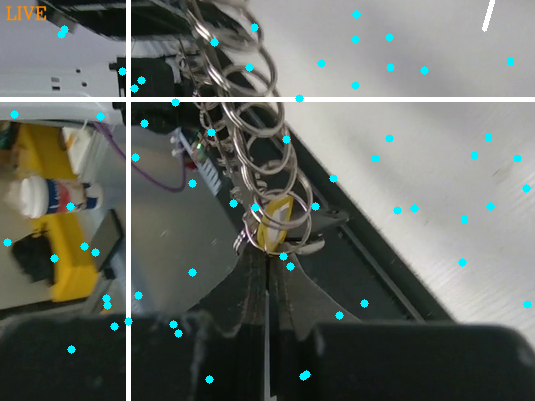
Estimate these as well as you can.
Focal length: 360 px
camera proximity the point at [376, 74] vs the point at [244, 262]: point at [244, 262]
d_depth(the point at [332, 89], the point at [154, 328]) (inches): 14.5
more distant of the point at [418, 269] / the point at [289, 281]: point at [418, 269]
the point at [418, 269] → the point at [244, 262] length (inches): 10.7
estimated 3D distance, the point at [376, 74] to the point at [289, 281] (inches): 12.7
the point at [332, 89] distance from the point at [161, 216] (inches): 15.7
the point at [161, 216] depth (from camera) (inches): 25.9
